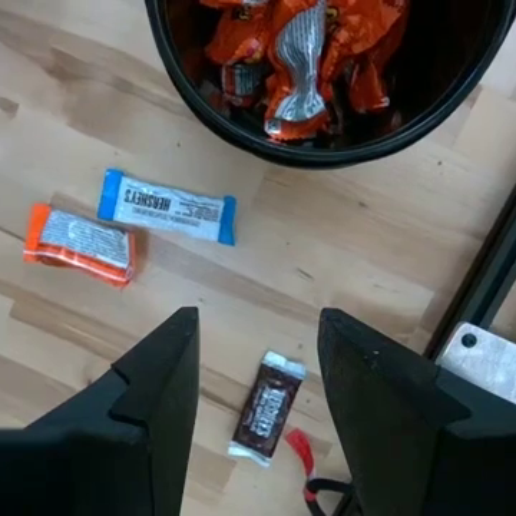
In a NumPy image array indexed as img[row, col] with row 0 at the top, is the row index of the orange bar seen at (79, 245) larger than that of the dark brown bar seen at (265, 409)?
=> no
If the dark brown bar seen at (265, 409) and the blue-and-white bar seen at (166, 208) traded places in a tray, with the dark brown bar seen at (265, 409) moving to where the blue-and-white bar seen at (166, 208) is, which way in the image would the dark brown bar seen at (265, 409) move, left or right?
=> left
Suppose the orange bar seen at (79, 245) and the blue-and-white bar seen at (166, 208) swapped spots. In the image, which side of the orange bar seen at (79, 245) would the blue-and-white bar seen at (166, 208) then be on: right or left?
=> left
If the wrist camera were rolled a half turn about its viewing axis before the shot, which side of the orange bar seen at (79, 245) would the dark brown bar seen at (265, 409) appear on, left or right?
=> left
